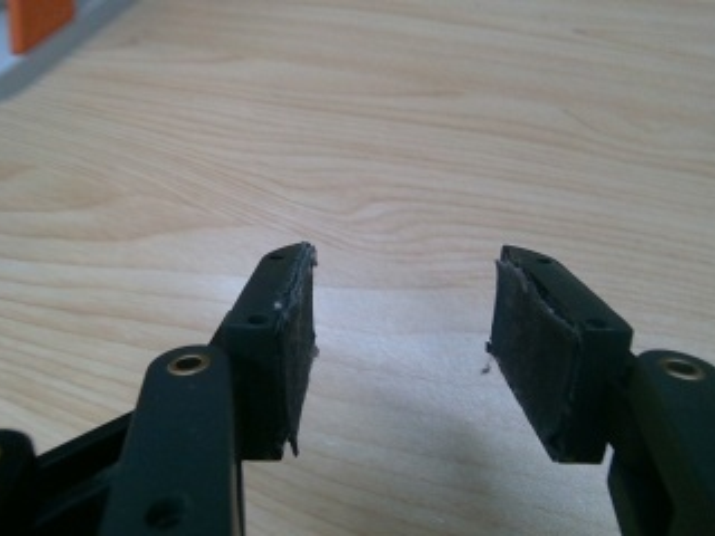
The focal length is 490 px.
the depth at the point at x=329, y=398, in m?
Seen from the camera, the point at x=329, y=398 lies at a depth of 0.139 meters.
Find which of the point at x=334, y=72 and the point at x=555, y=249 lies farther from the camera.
Between the point at x=334, y=72 and the point at x=555, y=249, the one lying at greater depth is the point at x=334, y=72.
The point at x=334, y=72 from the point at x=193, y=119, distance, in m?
The 3D distance between the point at x=334, y=72 and the point at x=193, y=119 comes to 0.068 meters.
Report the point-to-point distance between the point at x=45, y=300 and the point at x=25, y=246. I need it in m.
Between the point at x=45, y=300 and the point at x=25, y=246, the distance is 0.030 meters.
